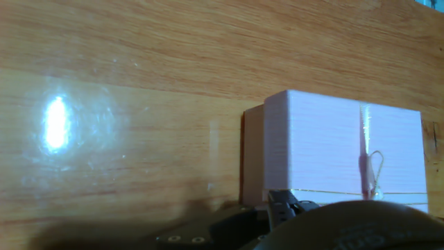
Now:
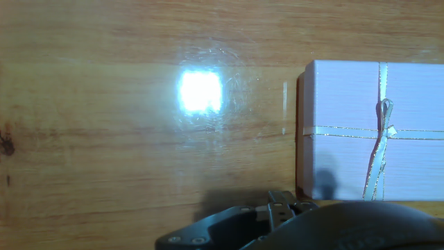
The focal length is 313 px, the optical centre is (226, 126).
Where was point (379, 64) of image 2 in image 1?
[360, 105]
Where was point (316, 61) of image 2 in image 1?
[290, 92]
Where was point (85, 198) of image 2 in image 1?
out of view
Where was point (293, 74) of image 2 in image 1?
[236, 109]
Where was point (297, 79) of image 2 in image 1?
[243, 116]
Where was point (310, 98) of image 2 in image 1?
[278, 146]
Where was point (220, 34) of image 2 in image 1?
[133, 38]
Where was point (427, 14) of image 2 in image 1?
[371, 55]
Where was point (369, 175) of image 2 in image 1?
out of view
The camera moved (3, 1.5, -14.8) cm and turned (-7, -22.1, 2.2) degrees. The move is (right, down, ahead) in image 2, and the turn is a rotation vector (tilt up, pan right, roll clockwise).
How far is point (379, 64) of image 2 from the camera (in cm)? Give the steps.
In image 1: (360, 105)
Lens distortion: small
Without the rotation = (360, 105) rotated by (7, 22.1, -2.2) degrees = (545, 43)
Shift in x = 545 − 379 = 166 px
Pixels from centre = 545 − 226 = 319 px
Depth = (focal length × move right − pixels from centre × move ahead) ÷ shift = (313 × 3 − 319 × (-14.8)) ÷ 166 = (939 − (-4721.2)) ÷ 166 = 5660.2 ÷ 166 = 34.1 cm
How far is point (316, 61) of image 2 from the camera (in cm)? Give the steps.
In image 1: (290, 92)
Lens distortion: small
Without the rotation = (290, 92) rotated by (7, 22.1, -2.2) degrees = (436, 37)
Shift in x = 436 − 316 = 120 px
Pixels from centre = 436 − 226 = 210 px
Depth = (focal length × move right − pixels from centre × move ahead) ÷ shift = (313 × 3 − 210 × (-14.8)) ÷ 120 = (939 − (-3108)) ÷ 120 = 4047 ÷ 120 = 33.7 cm
